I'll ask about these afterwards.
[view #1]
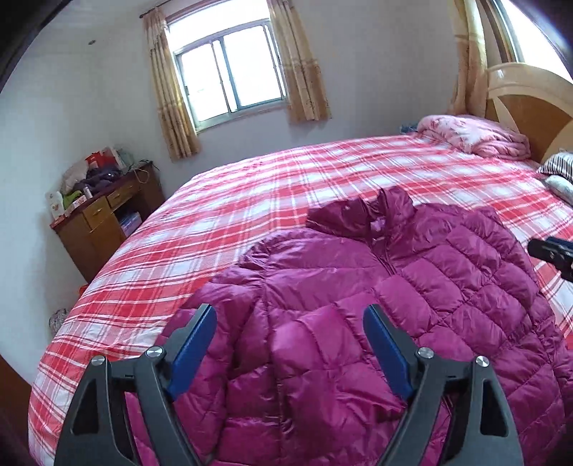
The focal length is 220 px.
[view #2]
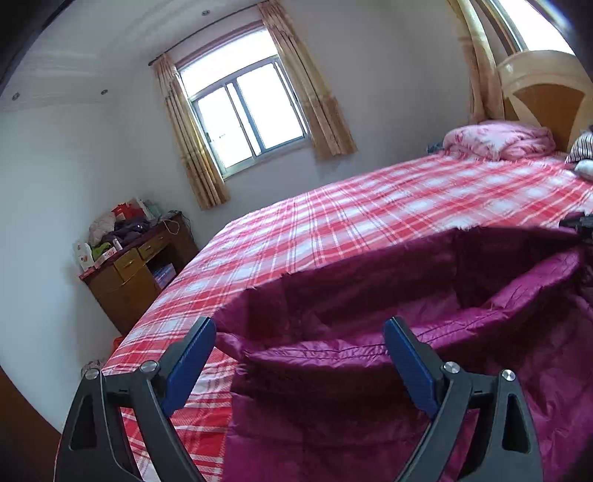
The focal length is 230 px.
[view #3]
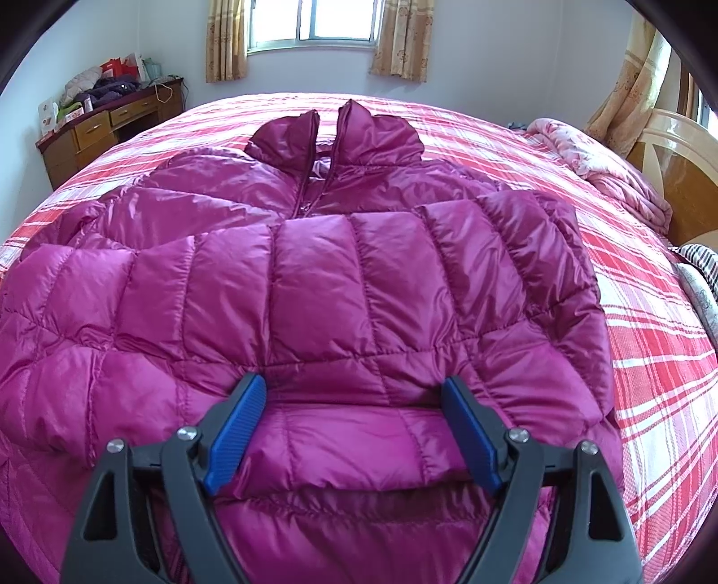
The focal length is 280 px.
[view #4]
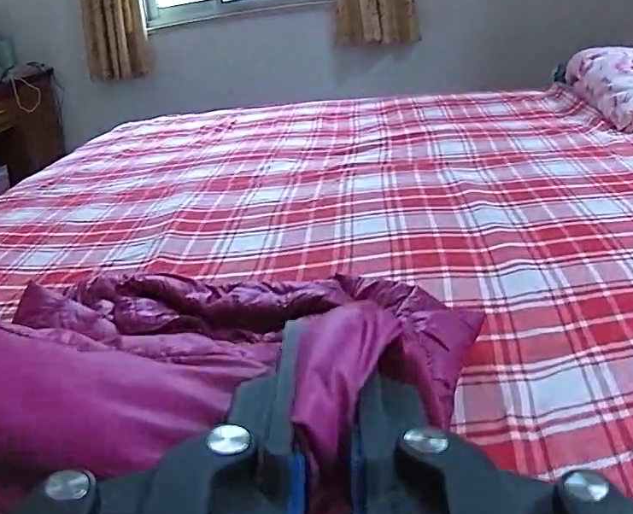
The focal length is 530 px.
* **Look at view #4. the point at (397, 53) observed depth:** 7.2 ft
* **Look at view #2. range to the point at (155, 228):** 6.0 ft
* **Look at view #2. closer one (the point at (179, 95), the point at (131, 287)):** the point at (131, 287)
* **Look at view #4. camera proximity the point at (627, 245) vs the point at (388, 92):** the point at (627, 245)
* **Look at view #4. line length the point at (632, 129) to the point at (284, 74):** 5.7 ft
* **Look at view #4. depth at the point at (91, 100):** 8.2 ft
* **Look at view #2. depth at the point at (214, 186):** 6.7 ft
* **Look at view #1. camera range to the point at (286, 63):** 4.7 ft
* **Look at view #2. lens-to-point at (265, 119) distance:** 6.4 ft
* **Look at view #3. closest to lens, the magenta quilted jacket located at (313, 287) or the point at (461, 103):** the magenta quilted jacket located at (313, 287)
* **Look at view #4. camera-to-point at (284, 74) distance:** 7.6 ft
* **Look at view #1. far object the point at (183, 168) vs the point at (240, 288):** the point at (183, 168)
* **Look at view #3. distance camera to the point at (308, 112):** 0.7 ft
